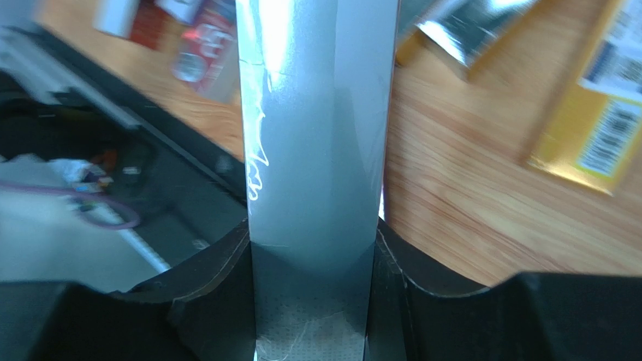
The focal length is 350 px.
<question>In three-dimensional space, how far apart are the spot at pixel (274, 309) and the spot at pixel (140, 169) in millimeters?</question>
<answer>365</answer>
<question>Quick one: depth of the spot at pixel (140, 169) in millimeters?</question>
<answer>418</answer>
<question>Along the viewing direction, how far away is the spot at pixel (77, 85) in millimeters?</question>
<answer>470</answer>
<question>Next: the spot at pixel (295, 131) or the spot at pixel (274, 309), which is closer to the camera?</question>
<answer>spot at pixel (295, 131)</answer>
